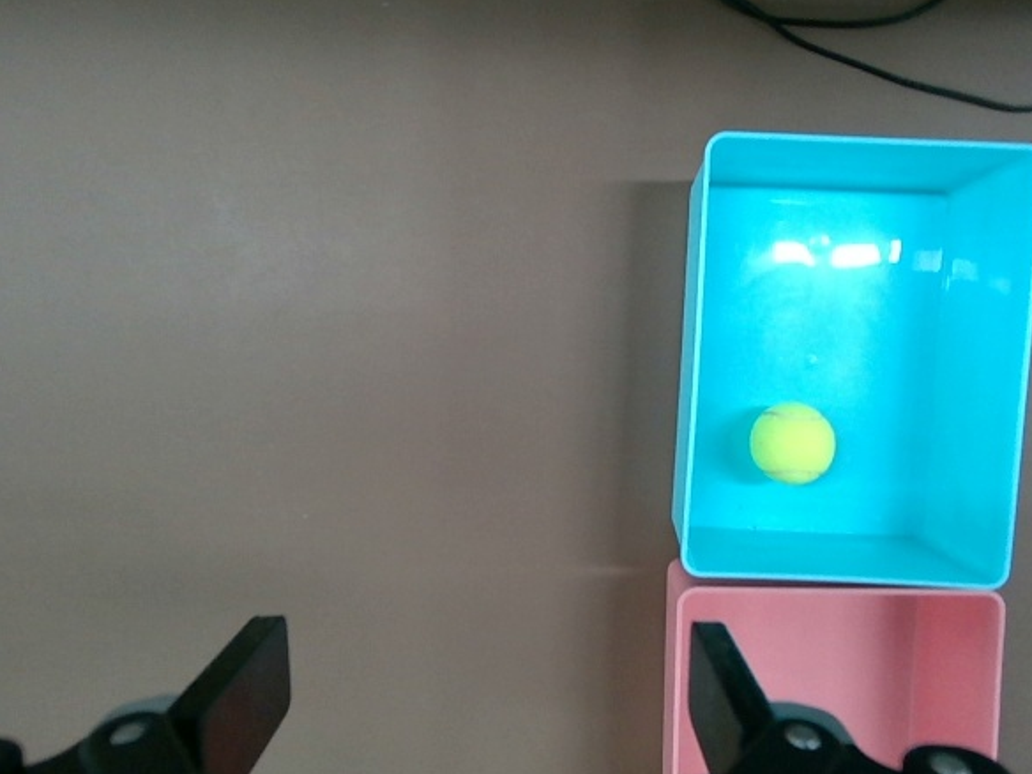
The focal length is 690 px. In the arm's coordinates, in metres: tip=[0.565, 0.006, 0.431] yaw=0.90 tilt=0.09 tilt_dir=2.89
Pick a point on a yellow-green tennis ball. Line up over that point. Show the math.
Yellow-green tennis ball: pixel (792, 437)
Spot straight below the gripper: (541, 438)
Error right in the picture ≈ 0.197 m
Error up in the picture ≈ 0.006 m
Picture right, in the arm's axes = (cos(yaw), sin(yaw)) = (cos(0.90), sin(0.90)) = (0.622, 0.783)
Picture up, in the arm's axes = (-sin(yaw), cos(yaw)) = (-0.783, 0.622)
Move = error right × picture right + error up × picture up = 0.197 × (0.622, 0.783) + 0.006 × (-0.783, 0.622) = (0.118, 0.158) m
Target = tip + move = (0.565, 0.006) + (0.118, 0.158) = (0.683, 0.164) m
Length of the move = √(0.118² + 0.158²) = 0.197 m
Lined up before moving (within 0.02 m)? 0.197 ≥ 0.02, so no
